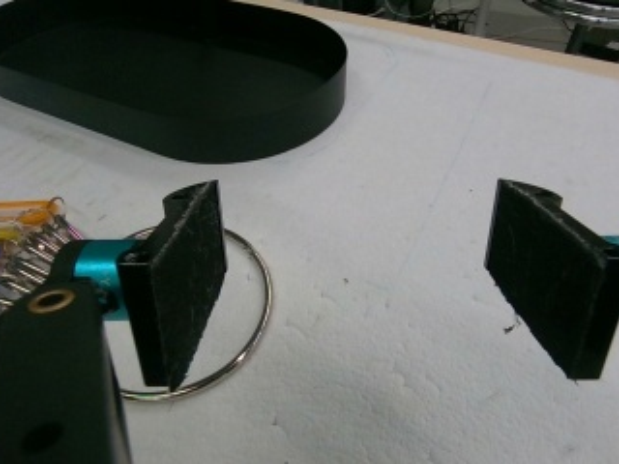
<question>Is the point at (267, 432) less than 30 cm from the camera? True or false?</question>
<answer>true</answer>
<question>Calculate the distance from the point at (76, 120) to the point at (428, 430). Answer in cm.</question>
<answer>approx. 27.0 cm</answer>
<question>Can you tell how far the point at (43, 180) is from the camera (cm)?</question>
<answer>approx. 23.9 cm</answer>
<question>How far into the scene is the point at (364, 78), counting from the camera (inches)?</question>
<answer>approx. 12.2 in</answer>
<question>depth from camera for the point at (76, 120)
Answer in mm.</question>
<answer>approx. 273 mm</answer>
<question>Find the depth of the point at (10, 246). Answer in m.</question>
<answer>approx. 0.188 m</answer>
